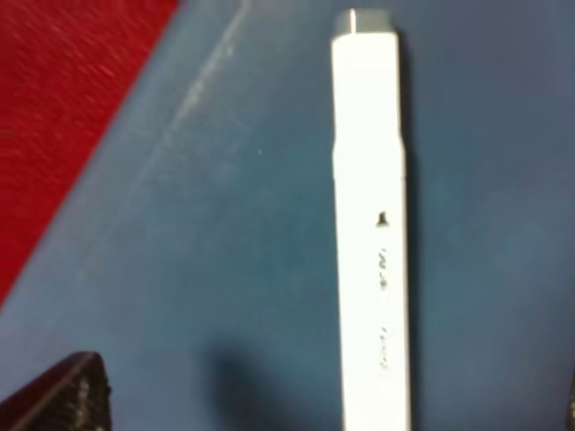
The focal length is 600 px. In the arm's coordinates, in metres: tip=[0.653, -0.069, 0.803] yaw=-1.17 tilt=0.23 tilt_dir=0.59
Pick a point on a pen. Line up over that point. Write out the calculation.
Pen: at (370, 249)
Where the gripper would land: (337, 357)
Offset right in the picture ≈ 0.007 m
Offset up in the picture ≈ 0.026 m
Picture right, in the arm's axes = (cos(yaw), sin(yaw)) = (cos(-1.17), sin(-1.17)) = (0.390, -0.921)
Picture up, in the arm's axes = (-sin(yaw), cos(yaw)) = (0.921, 0.390)
Move = offset right × picture right + offset up × picture up = 0.007 × (0.390, -0.921) + 0.026 × (0.921, 0.390) = (0.027, 0.004) m
Target = tip + move = (0.653, -0.069) + (0.027, 0.004) = (0.680, -0.065) m
Distance to move = √(0.027² + 0.004²) = 0.027 m
Already lined up (within 0.02 m)? 0.027 ≥ 0.02, so no
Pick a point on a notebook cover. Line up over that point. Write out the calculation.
Notebook cover: at (217, 258)
Where the gripper would land: (337, 357)
Offset right in the picture ≈ -0.030 m
Offset up in the picture ≈ 0.020 m
Picture right, in the arm's axes = (cos(yaw), sin(yaw)) = (cos(-1.17), sin(-1.17)) = (0.390, -0.921)
Picture up, in the arm's axes = (-sin(yaw), cos(yaw)) = (0.921, 0.390)
Move = offset right × picture right + offset up × picture up = -0.030 × (0.390, -0.921) + 0.020 × (0.921, 0.390) = (0.007, 0.035) m
Target = tip + move = (0.653, -0.069) + (0.007, 0.035) = (0.660, -0.034) m
Distance to move = √(0.007² + 0.035²) = 0.036 m
Already lined up (within 0.02 m)? 0.036 ≥ 0.02, so no
